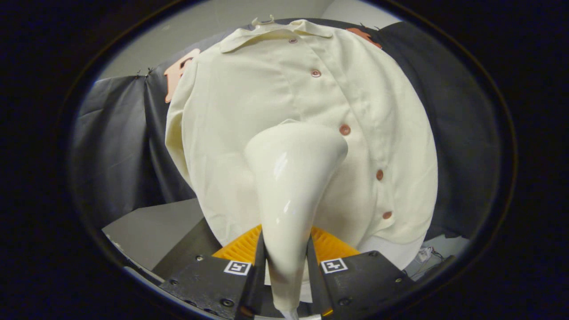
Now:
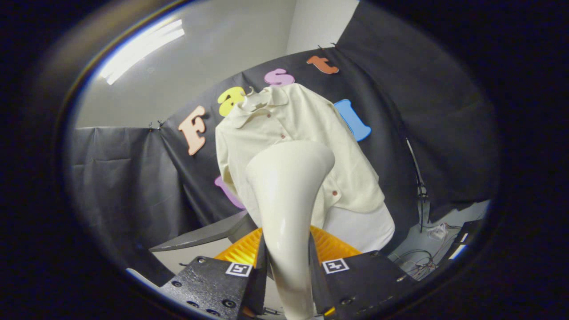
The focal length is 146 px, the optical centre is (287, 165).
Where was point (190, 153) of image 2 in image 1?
[167, 100]
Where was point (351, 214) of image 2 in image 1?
[388, 245]
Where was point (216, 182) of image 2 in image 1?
hidden
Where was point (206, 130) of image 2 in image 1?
hidden
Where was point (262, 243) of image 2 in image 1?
on the gripper
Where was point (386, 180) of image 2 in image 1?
hidden
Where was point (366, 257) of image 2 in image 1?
on the gripper
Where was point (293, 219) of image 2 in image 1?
moved
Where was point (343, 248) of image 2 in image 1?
on the gripper
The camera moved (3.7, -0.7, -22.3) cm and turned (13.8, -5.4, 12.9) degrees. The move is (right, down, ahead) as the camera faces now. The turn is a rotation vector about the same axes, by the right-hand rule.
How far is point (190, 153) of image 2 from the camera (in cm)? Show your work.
Same point in image 1: (167, 100)
Lens distortion: too large to triangulate
Depth ≈ 77.6 cm
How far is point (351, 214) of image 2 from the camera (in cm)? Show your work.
Same point in image 1: (388, 245)
Lens distortion: too large to triangulate
Depth ≈ 32.7 cm
